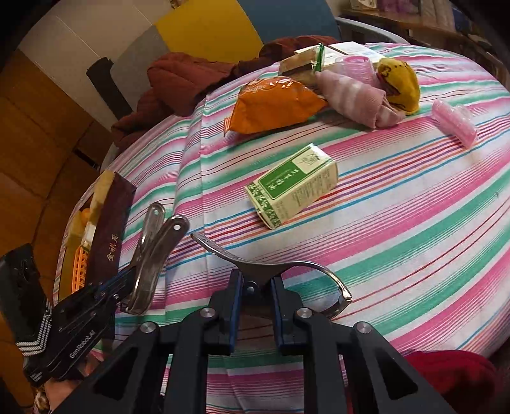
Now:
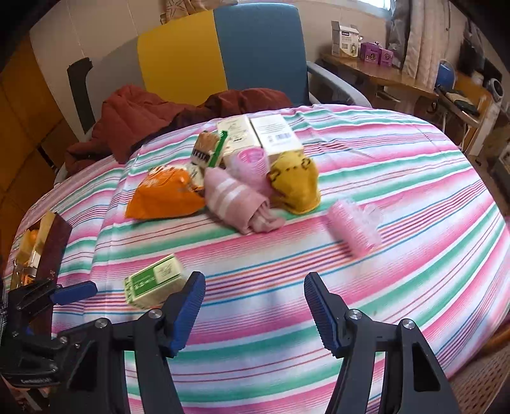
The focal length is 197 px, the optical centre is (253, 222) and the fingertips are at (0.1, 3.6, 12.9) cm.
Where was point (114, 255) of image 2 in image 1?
[210, 184]
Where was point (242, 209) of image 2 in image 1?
[370, 98]
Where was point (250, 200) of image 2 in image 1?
[374, 91]
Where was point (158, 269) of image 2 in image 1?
[299, 160]
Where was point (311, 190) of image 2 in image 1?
[416, 90]
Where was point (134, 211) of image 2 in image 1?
[237, 124]
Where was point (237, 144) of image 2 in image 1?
[331, 59]
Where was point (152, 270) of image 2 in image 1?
[291, 163]
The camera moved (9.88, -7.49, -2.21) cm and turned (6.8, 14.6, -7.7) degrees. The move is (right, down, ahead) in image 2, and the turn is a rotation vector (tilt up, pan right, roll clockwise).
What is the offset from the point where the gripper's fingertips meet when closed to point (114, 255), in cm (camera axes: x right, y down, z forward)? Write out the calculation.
Same point in image 1: (210, 184)
Lens distortion: too large to triangulate
Depth ~ 22.3 cm
Right of the camera ~ -19.7 cm
Down from the camera ~ 4.7 cm
From the fingertips = (right, down, depth) - fingertips = (-19.7, 4.7, 22.3) - (0.1, 3.6, 12.9) = (-19.8, 1.1, 9.4) cm
Between the fingers? no
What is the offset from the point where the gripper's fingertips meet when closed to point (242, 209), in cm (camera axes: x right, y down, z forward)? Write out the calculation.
Same point in image 1: (370, 98)
Lens distortion: too large to triangulate
Depth ~ 19.7 cm
Right of the camera = (x - centre x) * depth / focal length = (242 - 253) * 19.7 / 197 = -1.1 cm
Down from the camera = (y - centre y) * depth / focal length = (209 - 222) * 19.7 / 197 = -1.3 cm
From the fingertips = (right, down, depth) - fingertips = (-1.1, -1.3, 19.7) - (0.1, 3.6, 12.9) = (-1.2, -4.9, 6.8) cm
Between the fingers? no
